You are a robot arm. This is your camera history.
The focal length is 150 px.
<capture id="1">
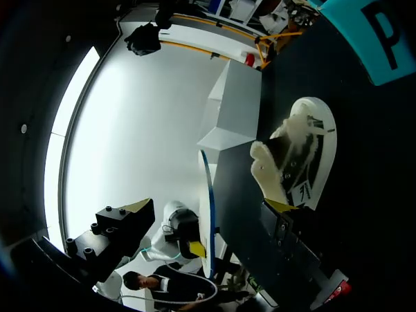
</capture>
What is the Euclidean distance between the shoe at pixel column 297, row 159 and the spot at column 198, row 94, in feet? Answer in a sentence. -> The estimated distance from the spot at column 198, row 94 to the shoe at pixel column 297, row 159 is 5.6 feet.
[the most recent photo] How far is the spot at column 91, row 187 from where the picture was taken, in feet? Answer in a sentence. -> The spot at column 91, row 187 has a depth from the camera of 4.5 feet.
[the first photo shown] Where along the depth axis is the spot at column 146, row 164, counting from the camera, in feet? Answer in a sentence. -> Seen from the camera, the spot at column 146, row 164 lies at a depth of 5.0 feet.
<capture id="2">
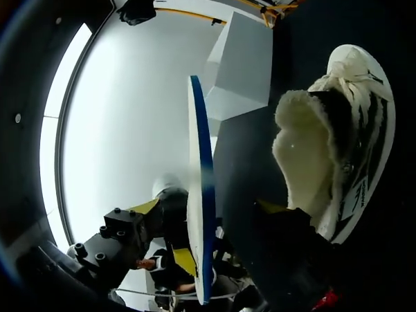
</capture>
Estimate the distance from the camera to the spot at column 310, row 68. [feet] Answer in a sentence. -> The distance from the camera to the spot at column 310, row 68 comes out to 0.6 feet.
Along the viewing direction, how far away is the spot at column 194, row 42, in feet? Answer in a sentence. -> The spot at column 194, row 42 appears at a camera distance of 4.3 feet.
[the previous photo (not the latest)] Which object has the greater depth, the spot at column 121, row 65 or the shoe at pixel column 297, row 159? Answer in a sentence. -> From the camera's viewpoint, the farther of the spot at column 121, row 65 and the shoe at pixel column 297, row 159 is the spot at column 121, row 65.
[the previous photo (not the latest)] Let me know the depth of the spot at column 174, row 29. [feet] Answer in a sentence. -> The spot at column 174, row 29 sits 5.0 feet from the camera.
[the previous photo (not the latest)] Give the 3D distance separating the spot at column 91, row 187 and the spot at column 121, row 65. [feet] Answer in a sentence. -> The estimated distance from the spot at column 121, row 65 to the spot at column 91, row 187 is 5.5 feet.
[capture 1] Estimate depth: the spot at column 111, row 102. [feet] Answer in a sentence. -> The spot at column 111, row 102 has a depth from the camera of 4.8 feet.
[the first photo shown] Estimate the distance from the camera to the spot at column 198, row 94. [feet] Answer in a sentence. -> Seen from the camera, the spot at column 198, row 94 lies at a depth of 5.5 feet.
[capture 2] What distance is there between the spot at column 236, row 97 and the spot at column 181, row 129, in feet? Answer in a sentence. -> The spot at column 236, row 97 and the spot at column 181, row 129 are 4.0 feet apart.
